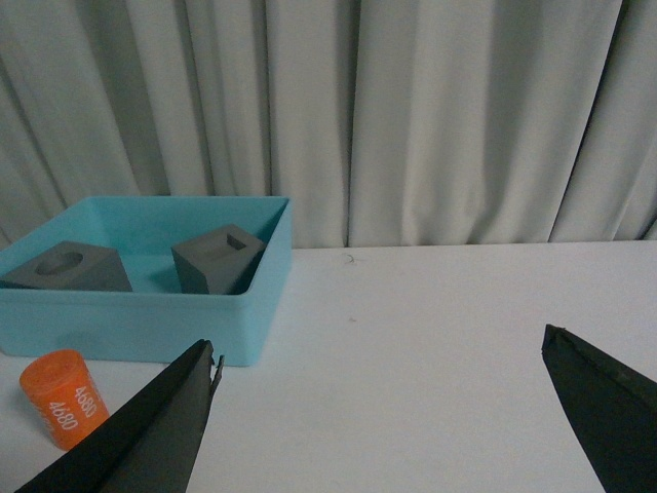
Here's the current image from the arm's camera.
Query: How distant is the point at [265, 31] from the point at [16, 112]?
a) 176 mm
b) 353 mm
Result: b)
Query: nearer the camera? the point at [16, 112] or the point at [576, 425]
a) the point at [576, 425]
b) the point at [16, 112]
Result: a)
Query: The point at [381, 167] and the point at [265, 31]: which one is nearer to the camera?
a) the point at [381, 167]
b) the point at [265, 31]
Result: b)
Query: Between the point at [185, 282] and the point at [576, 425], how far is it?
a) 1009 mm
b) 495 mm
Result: b)
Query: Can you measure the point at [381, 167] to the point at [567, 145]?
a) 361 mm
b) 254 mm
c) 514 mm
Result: b)
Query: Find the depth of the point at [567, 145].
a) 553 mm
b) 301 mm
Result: a)
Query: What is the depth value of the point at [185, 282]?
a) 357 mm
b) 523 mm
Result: b)
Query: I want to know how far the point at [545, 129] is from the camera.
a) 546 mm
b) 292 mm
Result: a)
